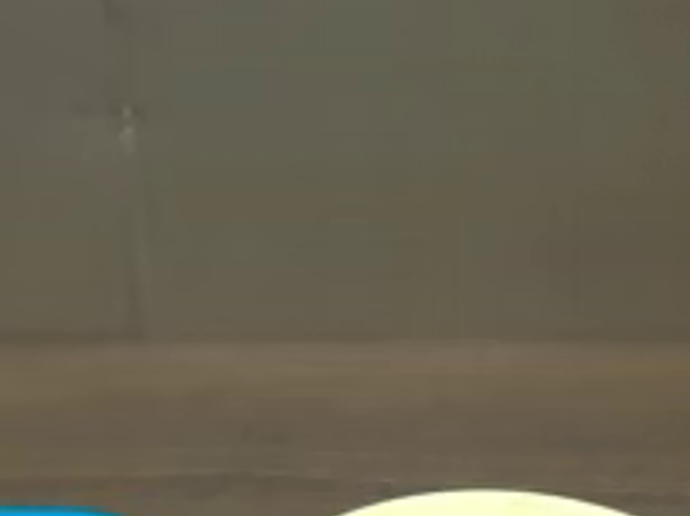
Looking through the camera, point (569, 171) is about 0.578 m away.
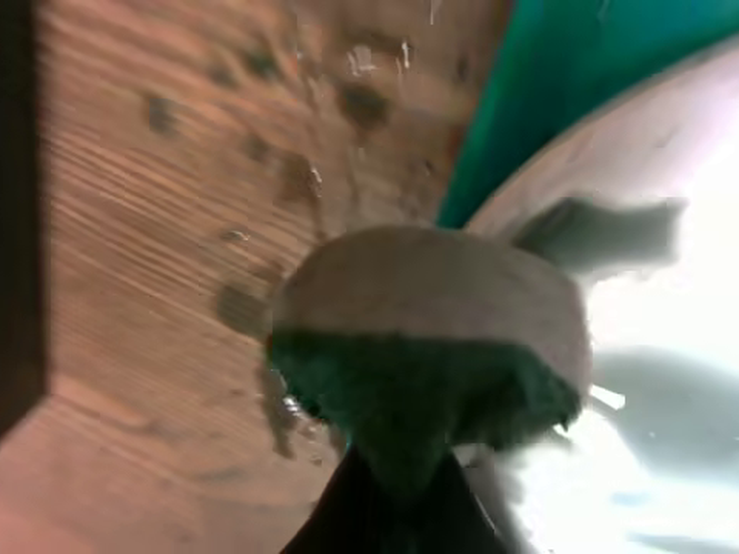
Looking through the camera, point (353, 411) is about 0.071 m away.
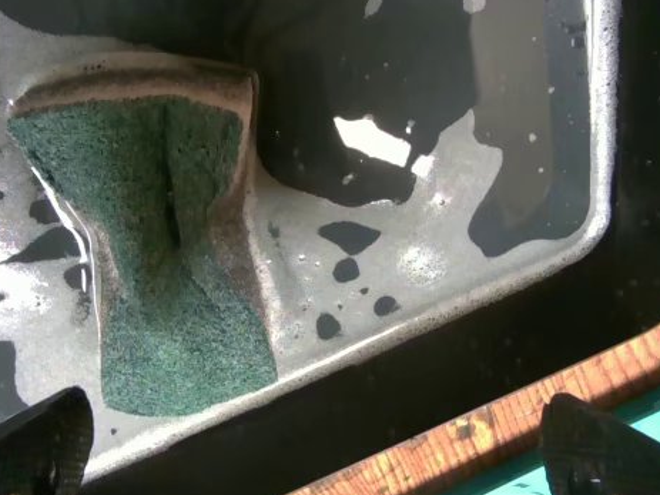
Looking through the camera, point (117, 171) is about 0.095 m away.
